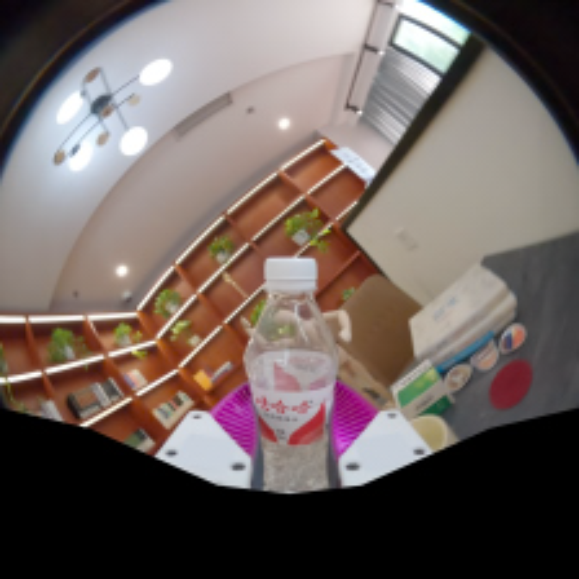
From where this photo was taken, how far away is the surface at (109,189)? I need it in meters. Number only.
1.00
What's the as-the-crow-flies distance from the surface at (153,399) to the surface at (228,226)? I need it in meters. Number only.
2.13
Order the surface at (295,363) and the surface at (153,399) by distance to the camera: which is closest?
surface at (295,363)
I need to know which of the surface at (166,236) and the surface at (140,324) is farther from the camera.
surface at (140,324)
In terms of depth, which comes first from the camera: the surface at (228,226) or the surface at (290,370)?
surface at (290,370)
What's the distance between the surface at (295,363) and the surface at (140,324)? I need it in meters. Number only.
3.01
